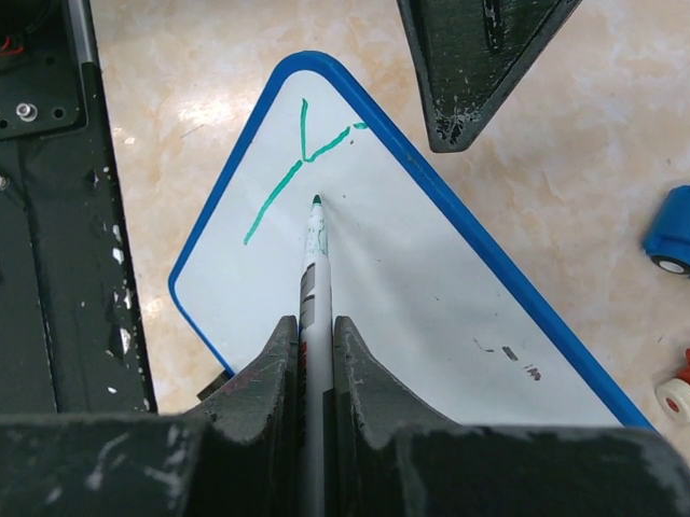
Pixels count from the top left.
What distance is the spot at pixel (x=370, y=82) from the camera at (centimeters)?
34.5 centimeters
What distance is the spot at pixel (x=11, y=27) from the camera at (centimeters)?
32.1 centimeters
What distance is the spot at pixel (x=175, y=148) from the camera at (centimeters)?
33.9 centimeters
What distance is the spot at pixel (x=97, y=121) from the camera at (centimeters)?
33.7 centimeters
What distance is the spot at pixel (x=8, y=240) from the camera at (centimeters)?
32.4 centimeters
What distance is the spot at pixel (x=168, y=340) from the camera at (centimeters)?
32.8 centimeters
